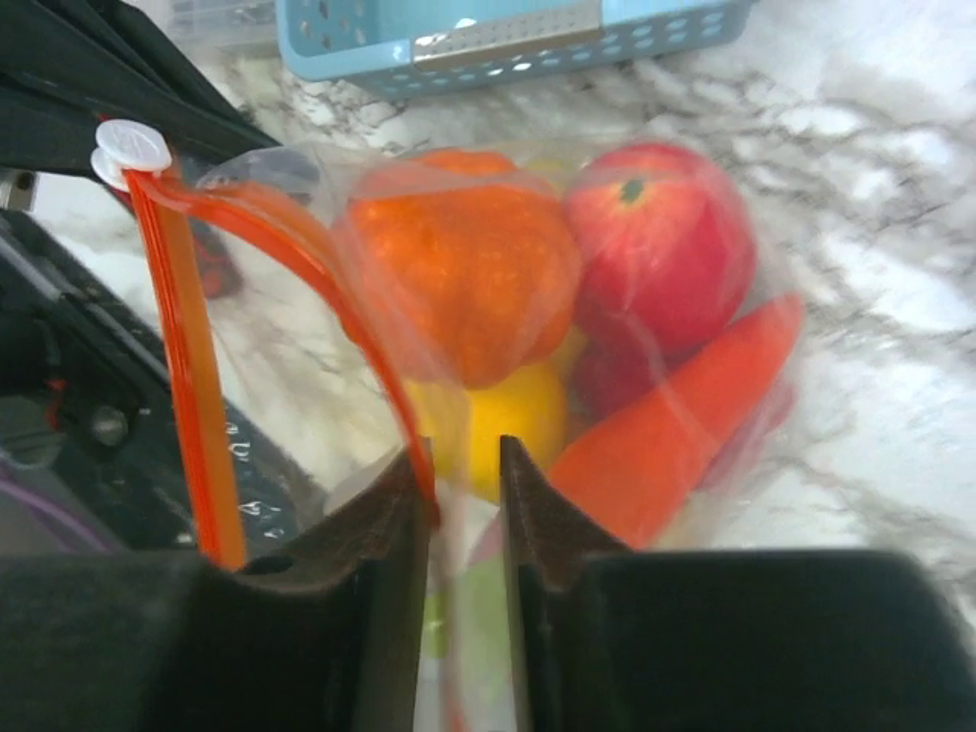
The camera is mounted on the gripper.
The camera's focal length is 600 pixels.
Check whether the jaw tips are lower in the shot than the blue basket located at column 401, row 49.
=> Yes.
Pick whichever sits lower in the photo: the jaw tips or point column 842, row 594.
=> In the photo, point column 842, row 594 appears lower than the jaw tips.
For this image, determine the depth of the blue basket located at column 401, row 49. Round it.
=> Depth: 25 cm.
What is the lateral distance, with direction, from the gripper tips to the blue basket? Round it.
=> 3 cm to the left, approximately.
